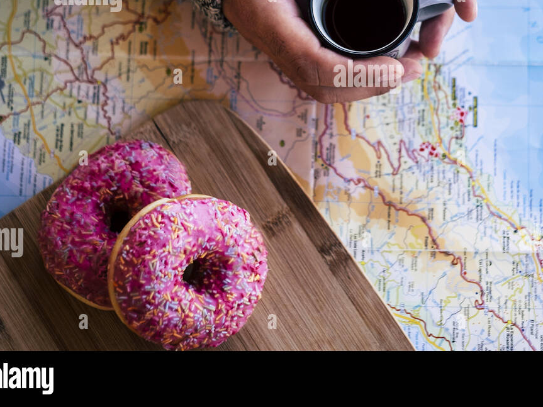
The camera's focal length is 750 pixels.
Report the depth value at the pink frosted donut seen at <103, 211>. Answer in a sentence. I'd say 16.5 inches.
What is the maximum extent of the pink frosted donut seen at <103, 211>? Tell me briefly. Around 3.7 inches, longest side.
